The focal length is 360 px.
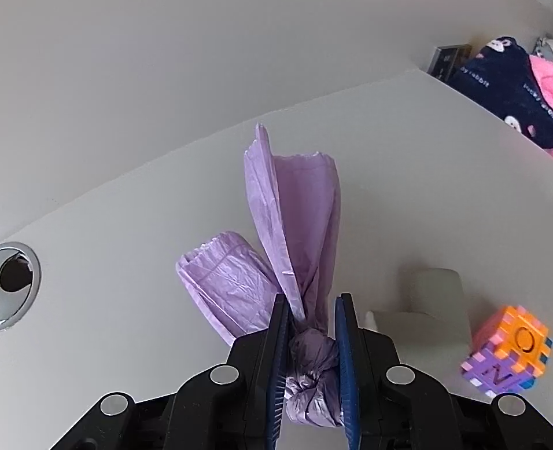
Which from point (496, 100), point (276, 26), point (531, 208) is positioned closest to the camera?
point (276, 26)

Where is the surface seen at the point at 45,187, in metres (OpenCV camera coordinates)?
(-0.158, -0.025, 0.205)

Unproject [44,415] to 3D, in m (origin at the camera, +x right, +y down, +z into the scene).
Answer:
(-0.122, 0.095, 0.135)

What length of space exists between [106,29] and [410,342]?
0.238m

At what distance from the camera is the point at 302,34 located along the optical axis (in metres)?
0.290

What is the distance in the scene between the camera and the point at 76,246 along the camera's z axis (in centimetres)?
20.5

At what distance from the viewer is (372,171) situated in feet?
0.967

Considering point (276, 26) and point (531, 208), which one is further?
point (531, 208)

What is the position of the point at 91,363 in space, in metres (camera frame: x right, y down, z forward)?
(-0.099, 0.071, 0.160)

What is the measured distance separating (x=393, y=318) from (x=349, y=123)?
0.752ft

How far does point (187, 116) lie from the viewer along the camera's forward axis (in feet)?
0.869

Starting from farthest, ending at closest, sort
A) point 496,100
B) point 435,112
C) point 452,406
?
1. point 496,100
2. point 435,112
3. point 452,406

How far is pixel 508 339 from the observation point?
0.506ft

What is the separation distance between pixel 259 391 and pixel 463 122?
0.435 metres

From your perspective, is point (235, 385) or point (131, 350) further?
point (131, 350)

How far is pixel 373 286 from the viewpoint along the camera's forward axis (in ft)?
0.712

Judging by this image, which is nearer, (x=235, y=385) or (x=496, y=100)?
(x=235, y=385)

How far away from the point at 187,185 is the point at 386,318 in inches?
6.49

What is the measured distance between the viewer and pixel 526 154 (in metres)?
0.381

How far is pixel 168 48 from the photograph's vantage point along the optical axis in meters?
0.211

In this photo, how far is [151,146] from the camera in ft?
0.846

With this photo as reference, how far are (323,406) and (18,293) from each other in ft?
0.619

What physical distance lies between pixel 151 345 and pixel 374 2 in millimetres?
375
